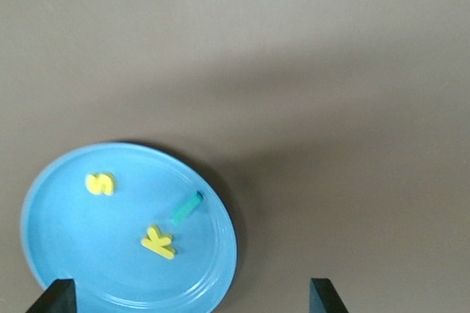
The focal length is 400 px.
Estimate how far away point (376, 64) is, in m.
0.32
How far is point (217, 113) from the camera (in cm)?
34.1
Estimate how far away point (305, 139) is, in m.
0.34
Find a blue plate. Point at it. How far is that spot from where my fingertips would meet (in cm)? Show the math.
Where the fingertips would meet: pixel (194, 287), depth ≈ 16.4 cm
Blue plate: pixel (81, 236), depth ≈ 37.9 cm
Ahead = object depth - fingertip depth = 37.9 - 16.4 = 21.5 cm
Right of the fingertips ≈ -12.3 cm
Down from the fingertips ≈ 3.2 cm
Distance = sqrt(ahead^2 + right^2 + down^2) = sqrt(21.5^2 + (-12.3)^2 + 3.2^2) = 25.0 cm
